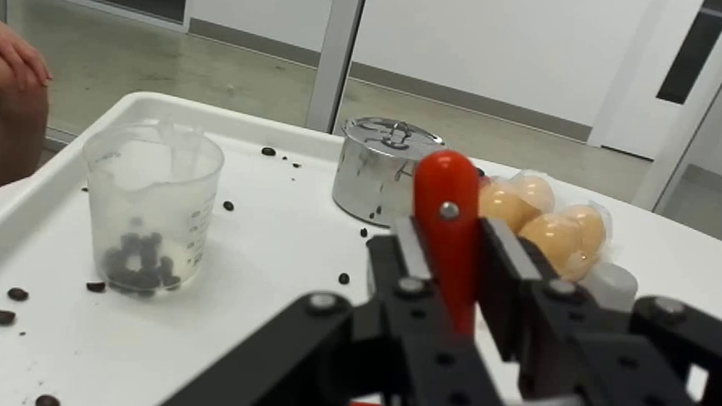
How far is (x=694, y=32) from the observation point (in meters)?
2.804

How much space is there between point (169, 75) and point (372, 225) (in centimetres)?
226.0

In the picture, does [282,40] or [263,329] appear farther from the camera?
[282,40]

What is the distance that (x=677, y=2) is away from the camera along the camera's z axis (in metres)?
2.758

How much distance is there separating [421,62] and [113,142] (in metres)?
2.770

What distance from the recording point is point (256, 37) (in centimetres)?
301.0

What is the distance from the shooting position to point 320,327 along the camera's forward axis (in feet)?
0.368

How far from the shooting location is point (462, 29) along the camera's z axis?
2936 mm

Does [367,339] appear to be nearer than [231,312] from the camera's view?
Yes

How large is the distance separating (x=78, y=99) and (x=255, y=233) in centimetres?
195.9

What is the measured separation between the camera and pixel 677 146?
1479 mm

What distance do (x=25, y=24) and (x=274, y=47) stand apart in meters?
1.134

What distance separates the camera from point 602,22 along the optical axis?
2.834 m

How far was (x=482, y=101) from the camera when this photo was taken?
10.112 ft

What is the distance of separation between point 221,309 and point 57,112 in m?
1.912

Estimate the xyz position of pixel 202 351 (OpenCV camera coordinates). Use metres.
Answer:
(-0.089, 0.084, 0.342)

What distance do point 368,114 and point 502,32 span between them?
30.45 inches

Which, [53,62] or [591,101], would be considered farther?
[591,101]

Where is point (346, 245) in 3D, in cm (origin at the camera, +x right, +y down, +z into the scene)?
(-1.2, 3.3, 47.5)

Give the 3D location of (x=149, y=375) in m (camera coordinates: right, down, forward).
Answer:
(-0.112, 0.091, 0.318)

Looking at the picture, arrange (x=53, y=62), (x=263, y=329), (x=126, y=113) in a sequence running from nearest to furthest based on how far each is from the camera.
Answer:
(x=263, y=329) → (x=126, y=113) → (x=53, y=62)

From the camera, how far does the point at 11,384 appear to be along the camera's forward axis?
0.293m

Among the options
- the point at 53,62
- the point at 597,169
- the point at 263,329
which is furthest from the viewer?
the point at 597,169
